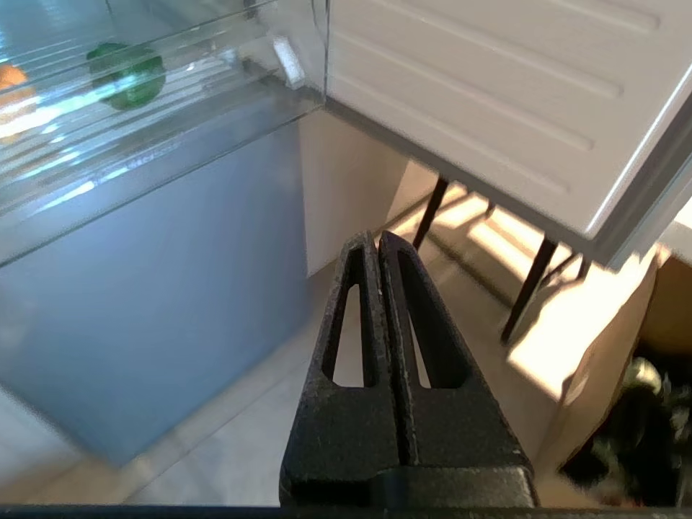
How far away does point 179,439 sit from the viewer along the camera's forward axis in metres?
1.181

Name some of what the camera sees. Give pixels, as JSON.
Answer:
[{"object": "brown cardboard box", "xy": [609, 360]}]

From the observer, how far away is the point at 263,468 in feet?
3.698

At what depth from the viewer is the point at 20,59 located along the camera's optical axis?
636mm

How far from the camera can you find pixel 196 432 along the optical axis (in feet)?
3.913

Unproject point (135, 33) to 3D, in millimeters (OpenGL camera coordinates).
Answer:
(-319, 342, -696)

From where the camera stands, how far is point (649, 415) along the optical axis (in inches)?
43.52

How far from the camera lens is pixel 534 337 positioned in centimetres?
134.3

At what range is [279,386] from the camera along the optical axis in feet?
4.143

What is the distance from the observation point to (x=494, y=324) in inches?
53.92
